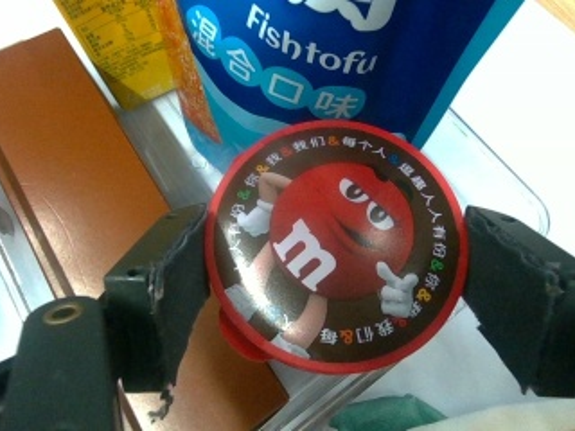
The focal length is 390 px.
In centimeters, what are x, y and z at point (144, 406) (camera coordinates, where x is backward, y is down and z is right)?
(-11.9, 5.8, -4.3)

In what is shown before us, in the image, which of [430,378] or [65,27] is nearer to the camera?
[430,378]

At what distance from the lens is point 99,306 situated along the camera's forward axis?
0.067 m

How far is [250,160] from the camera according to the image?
0.301 ft

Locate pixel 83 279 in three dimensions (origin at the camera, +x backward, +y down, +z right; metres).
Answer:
(-0.134, 0.022, -0.069)

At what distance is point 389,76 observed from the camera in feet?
0.330

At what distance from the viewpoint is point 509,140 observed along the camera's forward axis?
0.761ft

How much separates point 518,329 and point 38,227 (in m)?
0.150

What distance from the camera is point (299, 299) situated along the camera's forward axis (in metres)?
0.083

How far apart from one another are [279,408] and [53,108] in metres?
0.143

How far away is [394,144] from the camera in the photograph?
0.093 metres

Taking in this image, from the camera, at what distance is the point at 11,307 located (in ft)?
0.623

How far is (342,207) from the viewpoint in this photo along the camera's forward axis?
8.8 centimetres

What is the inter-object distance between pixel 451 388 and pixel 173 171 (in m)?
0.179

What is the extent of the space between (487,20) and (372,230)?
48mm

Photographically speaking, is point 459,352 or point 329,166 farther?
point 459,352

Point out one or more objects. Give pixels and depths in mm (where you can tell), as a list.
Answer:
- brown Oreo box [58,180]: 147 mm
- blue Fishtofu bag [345,54]: 92 mm
- clear tray [496,191]

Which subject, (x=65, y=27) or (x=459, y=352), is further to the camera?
(x=65, y=27)
